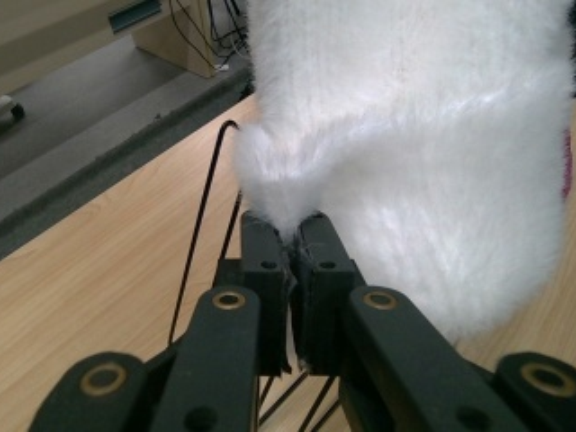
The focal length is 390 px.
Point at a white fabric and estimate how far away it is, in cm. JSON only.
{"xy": [418, 135], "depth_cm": 10.8}
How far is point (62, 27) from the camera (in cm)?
121.0
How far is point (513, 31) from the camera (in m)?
0.105
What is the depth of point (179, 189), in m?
0.453
